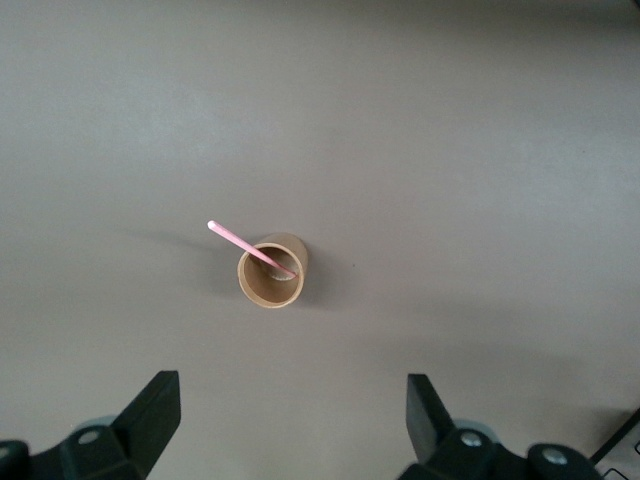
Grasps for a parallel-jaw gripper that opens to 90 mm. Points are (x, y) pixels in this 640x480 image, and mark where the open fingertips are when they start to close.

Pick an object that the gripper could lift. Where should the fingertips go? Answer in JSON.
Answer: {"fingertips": [[240, 293], [279, 235]]}

